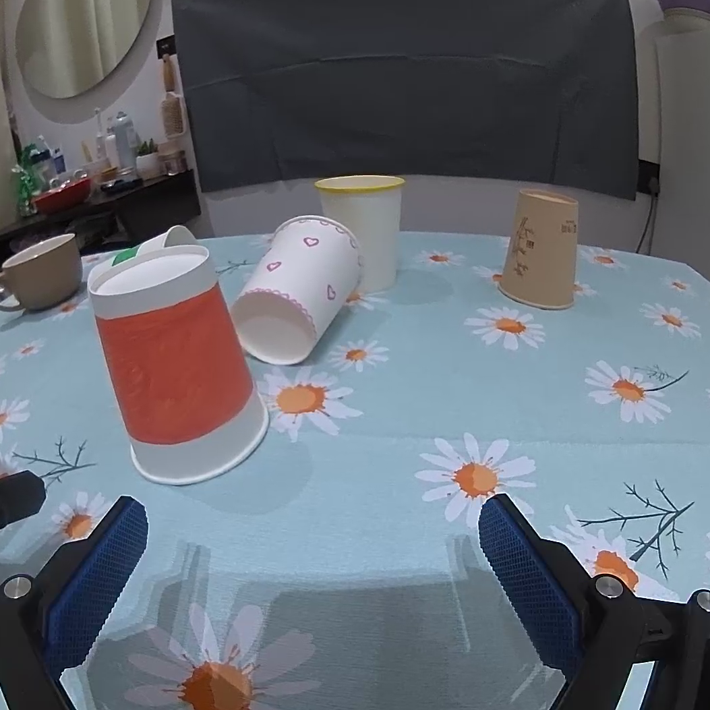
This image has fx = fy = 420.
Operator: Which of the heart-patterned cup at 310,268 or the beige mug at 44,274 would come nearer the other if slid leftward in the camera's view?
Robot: The heart-patterned cup
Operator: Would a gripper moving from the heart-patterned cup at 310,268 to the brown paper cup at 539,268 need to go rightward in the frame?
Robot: Yes
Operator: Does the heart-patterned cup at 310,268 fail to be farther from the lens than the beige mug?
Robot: Yes
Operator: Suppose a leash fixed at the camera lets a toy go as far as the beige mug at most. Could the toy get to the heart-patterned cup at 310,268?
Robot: Yes
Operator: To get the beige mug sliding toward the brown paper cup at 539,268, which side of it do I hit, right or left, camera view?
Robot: Left
